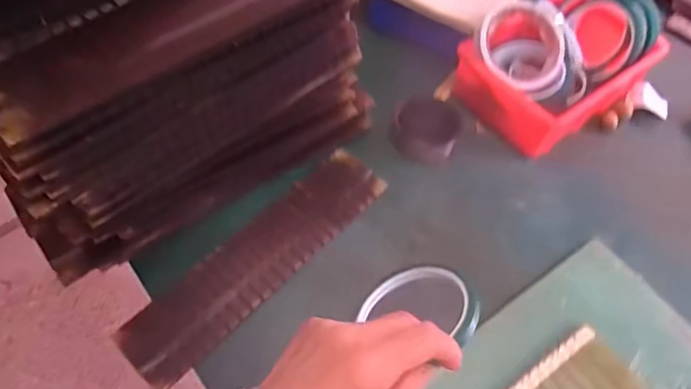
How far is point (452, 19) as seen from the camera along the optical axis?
0.514 metres

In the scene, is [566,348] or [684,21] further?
[684,21]

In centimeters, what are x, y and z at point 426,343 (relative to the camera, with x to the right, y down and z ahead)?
(4.4, 8.1, 27.1)

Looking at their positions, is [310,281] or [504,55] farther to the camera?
[504,55]

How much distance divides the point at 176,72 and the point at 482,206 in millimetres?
301

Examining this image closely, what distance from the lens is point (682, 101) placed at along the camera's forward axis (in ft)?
1.875

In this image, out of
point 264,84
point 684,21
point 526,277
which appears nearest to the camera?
point 264,84

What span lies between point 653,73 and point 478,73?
0.258 meters

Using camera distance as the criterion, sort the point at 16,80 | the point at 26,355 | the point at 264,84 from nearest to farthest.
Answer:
the point at 16,80 → the point at 264,84 → the point at 26,355

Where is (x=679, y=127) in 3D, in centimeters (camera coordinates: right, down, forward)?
(36.6, -7.4, 55.0)

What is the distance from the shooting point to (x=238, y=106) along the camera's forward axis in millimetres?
391

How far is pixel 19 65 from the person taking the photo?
0.320 metres

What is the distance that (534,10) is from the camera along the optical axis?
1.700 feet

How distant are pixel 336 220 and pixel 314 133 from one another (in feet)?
0.283

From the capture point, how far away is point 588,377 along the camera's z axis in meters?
0.396

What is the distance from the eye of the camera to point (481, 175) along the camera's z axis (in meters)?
0.504

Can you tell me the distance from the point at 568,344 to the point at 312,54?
0.319 metres

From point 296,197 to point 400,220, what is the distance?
100mm

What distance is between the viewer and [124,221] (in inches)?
15.27

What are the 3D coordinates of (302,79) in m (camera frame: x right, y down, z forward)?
(-0.037, -0.097, 0.426)

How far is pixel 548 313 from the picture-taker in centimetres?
43.1

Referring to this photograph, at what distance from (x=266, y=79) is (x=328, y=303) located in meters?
0.191

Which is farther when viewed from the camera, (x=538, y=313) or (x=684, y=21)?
(x=684, y=21)
